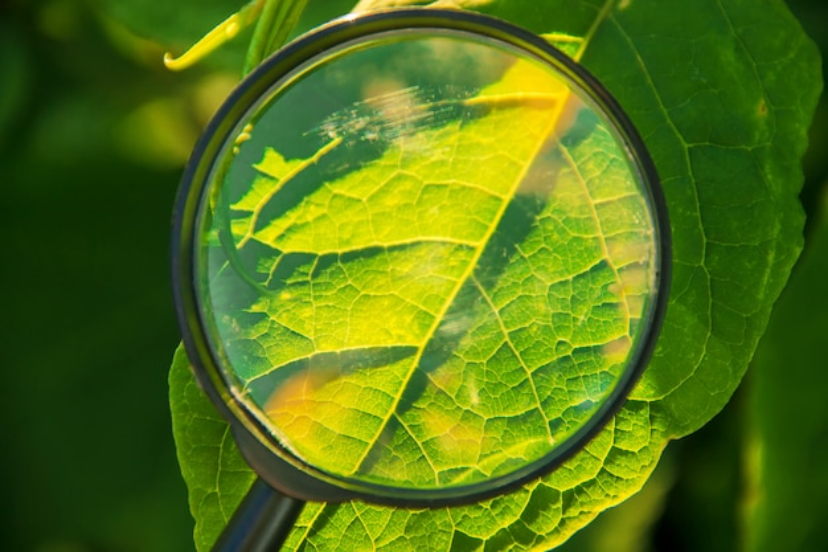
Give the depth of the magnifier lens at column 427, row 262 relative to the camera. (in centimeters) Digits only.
25.1
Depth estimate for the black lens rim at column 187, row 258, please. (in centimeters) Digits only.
23.3
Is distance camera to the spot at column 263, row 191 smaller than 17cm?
nope
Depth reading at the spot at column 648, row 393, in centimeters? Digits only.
25.3
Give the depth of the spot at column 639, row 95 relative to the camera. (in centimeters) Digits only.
24.9
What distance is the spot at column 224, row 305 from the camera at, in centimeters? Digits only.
24.3
